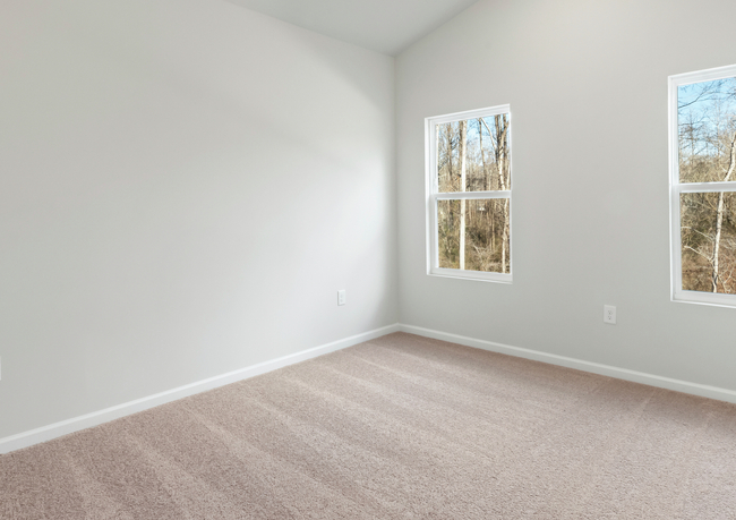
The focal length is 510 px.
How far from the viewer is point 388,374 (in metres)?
3.54

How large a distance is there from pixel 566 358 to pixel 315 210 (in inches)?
83.2

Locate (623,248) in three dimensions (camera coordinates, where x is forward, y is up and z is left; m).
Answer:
(3.16, 0.07, -1.64)

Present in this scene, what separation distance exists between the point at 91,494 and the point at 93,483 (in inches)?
3.9

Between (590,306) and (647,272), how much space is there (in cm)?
45

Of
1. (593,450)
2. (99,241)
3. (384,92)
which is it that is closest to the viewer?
(593,450)

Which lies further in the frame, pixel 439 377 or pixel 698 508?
pixel 439 377

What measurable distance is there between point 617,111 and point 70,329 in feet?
11.1

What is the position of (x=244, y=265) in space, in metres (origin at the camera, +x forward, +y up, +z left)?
(3.51, -0.03, 0.81)

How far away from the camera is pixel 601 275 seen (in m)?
3.28

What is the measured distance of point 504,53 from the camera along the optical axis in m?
3.64

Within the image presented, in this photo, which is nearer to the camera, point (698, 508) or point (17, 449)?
point (698, 508)

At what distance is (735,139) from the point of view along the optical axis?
2.73m

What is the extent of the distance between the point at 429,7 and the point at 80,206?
2714mm

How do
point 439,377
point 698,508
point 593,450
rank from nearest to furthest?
point 698,508
point 593,450
point 439,377

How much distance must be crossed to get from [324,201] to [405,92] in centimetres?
128

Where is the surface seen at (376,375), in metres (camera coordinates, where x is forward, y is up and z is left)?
(3.53, -0.77, -0.07)

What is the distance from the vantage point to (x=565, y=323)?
3.51 m

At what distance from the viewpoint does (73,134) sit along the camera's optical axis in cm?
275

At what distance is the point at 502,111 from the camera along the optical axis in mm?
3751

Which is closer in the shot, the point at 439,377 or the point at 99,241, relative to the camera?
the point at 99,241

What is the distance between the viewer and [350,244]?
4206mm

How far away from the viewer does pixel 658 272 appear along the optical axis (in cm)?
302
